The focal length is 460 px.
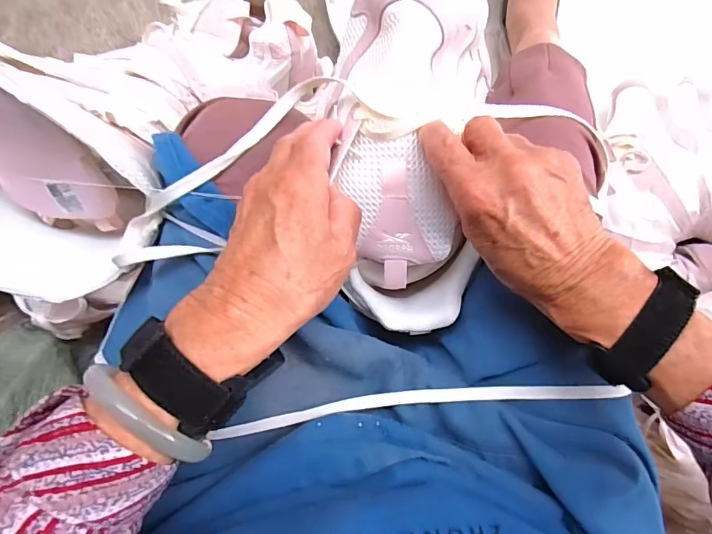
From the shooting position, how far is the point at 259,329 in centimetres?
22.5

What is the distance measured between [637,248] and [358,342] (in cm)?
42.6

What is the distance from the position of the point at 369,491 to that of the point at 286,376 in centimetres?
9.5

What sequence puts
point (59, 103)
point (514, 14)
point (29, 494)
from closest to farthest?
point (29, 494), point (59, 103), point (514, 14)

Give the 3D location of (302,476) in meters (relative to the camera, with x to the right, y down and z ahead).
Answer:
(-0.031, 0.130, 0.292)

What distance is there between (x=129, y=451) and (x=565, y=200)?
23.3 cm

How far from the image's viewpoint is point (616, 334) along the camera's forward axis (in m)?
0.218

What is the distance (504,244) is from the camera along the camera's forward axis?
0.238 meters

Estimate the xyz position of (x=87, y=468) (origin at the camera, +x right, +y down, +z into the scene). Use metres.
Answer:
(-0.105, 0.081, 0.200)

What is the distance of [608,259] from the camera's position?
227 mm

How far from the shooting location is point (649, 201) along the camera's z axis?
1.790ft

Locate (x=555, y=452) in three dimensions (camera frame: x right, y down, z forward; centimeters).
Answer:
(13.2, 12.2, 28.8)

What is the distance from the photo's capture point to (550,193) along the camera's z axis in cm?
22.9

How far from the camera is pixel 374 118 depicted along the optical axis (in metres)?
0.286

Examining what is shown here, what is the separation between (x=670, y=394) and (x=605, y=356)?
0.033 m

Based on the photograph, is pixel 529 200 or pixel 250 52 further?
pixel 250 52

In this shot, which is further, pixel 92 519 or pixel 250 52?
pixel 250 52

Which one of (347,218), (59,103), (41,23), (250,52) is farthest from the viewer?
(41,23)

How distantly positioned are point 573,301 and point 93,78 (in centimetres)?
37.7

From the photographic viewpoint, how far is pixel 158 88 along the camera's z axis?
403 mm

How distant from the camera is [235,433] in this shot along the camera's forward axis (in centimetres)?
31.4

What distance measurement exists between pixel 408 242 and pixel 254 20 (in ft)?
1.080
